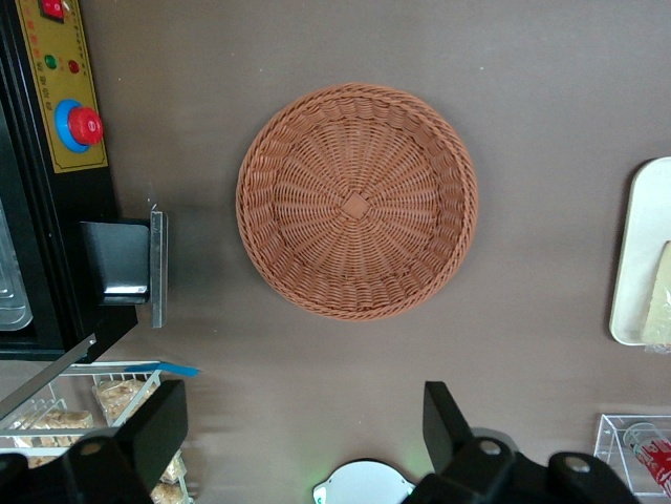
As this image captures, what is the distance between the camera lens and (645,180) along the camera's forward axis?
51.0 centimetres

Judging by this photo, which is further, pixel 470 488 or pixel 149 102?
pixel 149 102

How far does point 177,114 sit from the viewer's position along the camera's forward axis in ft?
1.716

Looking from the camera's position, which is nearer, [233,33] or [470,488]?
[470,488]

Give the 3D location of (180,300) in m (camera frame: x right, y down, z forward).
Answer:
(-0.238, 0.065, 0.613)

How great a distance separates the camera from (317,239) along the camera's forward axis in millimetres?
554

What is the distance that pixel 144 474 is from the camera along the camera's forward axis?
0.116 m

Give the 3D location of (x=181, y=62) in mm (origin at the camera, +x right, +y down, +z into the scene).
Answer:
(-194, -242, 502)

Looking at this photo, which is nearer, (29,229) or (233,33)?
(29,229)

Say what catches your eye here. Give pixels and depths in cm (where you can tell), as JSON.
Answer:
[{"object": "sandwich", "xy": [659, 299]}, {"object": "whole basket", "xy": [356, 201], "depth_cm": 52.8}]

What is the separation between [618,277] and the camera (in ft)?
1.819

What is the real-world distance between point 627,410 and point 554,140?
442 mm

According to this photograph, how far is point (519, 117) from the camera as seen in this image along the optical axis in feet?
1.636

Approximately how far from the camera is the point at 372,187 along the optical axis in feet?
1.714

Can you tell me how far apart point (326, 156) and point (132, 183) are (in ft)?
0.893

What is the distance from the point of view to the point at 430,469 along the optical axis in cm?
69.2

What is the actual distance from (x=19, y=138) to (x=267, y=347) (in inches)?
15.83

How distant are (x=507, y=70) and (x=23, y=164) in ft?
1.783
